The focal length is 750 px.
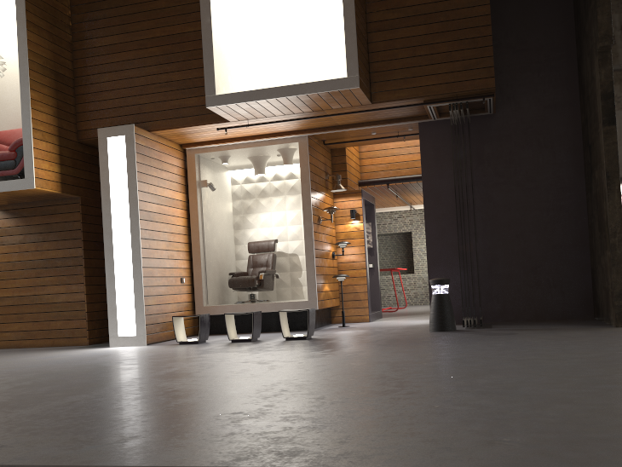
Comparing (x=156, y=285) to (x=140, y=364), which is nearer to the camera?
(x=140, y=364)

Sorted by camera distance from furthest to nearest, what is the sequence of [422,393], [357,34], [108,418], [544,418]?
1. [357,34]
2. [422,393]
3. [108,418]
4. [544,418]

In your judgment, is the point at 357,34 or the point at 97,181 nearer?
the point at 357,34

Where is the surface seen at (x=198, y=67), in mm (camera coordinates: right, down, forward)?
(-1613, -2356, 10849)

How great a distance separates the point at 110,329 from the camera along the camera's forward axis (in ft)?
34.2

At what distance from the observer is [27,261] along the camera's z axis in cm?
1135

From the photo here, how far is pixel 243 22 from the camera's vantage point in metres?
11.1

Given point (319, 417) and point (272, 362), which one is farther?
point (272, 362)

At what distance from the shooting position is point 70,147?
1104 cm

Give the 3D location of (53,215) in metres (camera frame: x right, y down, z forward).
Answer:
(-3.89, -0.28, 11.28)

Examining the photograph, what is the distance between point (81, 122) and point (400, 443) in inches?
366

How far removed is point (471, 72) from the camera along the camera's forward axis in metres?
9.93

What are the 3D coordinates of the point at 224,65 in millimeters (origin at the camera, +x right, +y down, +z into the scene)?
(-1159, -2242, 10184)

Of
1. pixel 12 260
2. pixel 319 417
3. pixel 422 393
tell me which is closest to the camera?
pixel 319 417

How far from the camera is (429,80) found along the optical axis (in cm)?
1006

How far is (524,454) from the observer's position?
284 cm

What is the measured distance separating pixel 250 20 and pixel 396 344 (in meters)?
5.86

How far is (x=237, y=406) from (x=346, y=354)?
3.06 m

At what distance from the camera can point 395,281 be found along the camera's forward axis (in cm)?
2084

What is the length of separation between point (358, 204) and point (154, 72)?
423 centimetres

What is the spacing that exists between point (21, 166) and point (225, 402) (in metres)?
6.99

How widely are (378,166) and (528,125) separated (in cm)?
396

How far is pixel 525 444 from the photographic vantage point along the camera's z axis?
9.88 feet
